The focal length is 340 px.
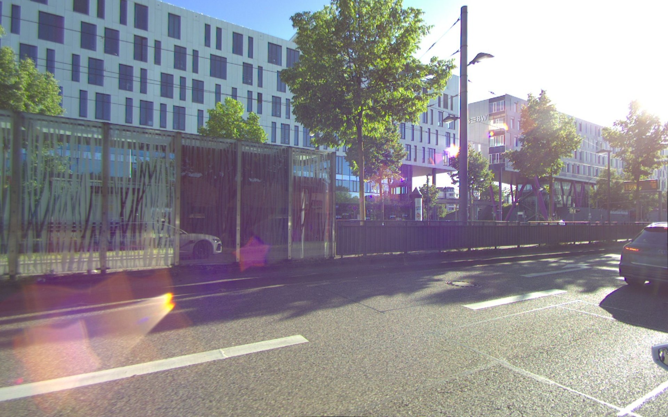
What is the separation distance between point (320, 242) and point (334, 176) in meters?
1.65

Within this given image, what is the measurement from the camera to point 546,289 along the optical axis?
7.01 m

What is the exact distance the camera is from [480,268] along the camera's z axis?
9484mm

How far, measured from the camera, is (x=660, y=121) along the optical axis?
19412mm

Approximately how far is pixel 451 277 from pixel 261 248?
4.51 metres

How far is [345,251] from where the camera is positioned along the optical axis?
8.88 m

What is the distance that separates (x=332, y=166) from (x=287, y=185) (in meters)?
1.32

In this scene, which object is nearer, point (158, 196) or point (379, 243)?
point (158, 196)

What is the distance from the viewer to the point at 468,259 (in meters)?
10.4

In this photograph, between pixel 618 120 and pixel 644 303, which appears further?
pixel 618 120

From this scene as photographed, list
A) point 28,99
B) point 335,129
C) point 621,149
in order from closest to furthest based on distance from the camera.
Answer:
point 335,129 < point 28,99 < point 621,149

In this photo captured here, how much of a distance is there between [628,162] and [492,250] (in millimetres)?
14724

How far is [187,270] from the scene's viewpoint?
674 centimetres

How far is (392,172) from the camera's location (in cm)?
2378

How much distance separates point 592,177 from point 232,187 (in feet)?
305

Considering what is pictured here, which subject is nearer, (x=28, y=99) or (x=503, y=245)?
(x=503, y=245)

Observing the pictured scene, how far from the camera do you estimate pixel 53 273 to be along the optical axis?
585 cm

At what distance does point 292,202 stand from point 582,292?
6435 millimetres

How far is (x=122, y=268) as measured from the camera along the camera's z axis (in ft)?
20.9

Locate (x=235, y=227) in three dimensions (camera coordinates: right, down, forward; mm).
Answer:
(-2163, 333, 7342)

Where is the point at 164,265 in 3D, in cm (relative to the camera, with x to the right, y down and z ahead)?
(-342, 104, 680)

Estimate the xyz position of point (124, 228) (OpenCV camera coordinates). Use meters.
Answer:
(-3.96, 0.32, 6.40)

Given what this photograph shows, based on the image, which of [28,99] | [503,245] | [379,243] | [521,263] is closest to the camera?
[379,243]
